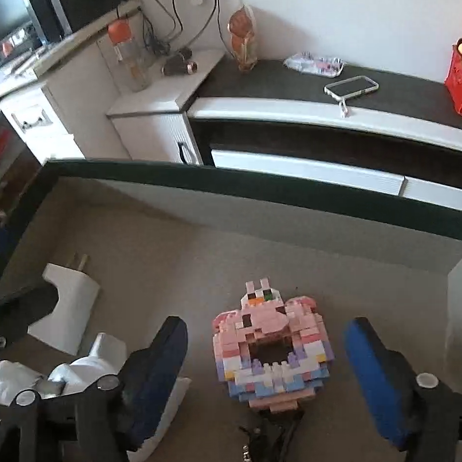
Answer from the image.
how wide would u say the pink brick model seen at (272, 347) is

In reality, the pink brick model seen at (272, 347) is 5.0 centimeters wide.

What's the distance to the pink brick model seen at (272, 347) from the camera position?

The estimated depth of the pink brick model seen at (272, 347) from the camera is 13.7 centimeters.

